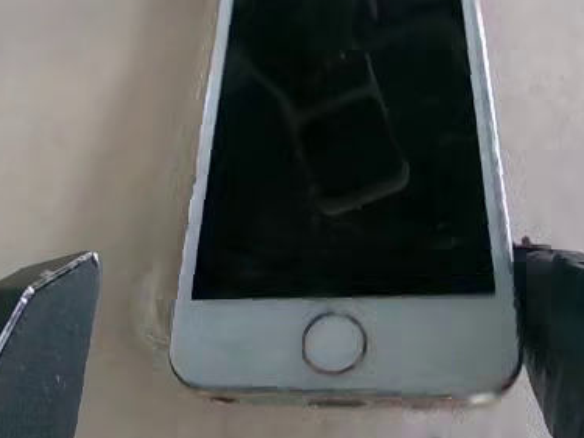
Q1. how far is it the white smartphone near 344,148 to pixel 430,120
(A) 1.6 cm
(B) 2.8 cm
A1. A

Q2. Give me the depth of pixel 192,83.
(A) 30.2 cm
(B) 60.4 cm
(C) 15.1 cm
A2. C

Q3. Less than 30 cm between the lens and the white smartphone near 344,148?
(A) Yes
(B) No
A3. A

Q4. What's the extra depth of pixel 430,120 beyond pixel 25,424?
(A) 7.7 cm
(B) 4.6 cm
A4. B

Q5. What's the spatial distance between pixel 2,109 and pixel 25,424?
(A) 2.8 cm
(B) 4.4 cm
(C) 10.5 cm
(D) 6.8 cm
A5. C

Q6. Give me the range from the camera to pixel 335,164.
(A) 11.4 cm
(B) 16.6 cm
(C) 24.3 cm
(D) 35.5 cm
A6. A

